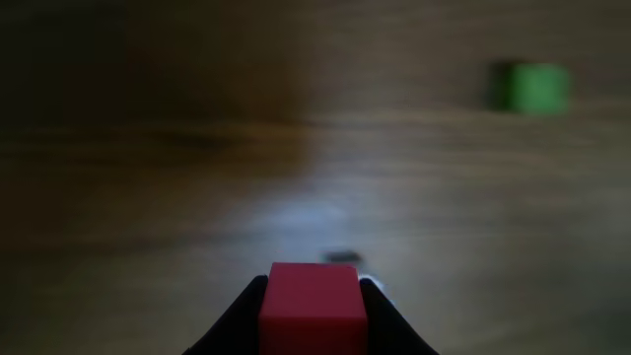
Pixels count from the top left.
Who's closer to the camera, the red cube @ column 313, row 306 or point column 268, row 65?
red cube @ column 313, row 306
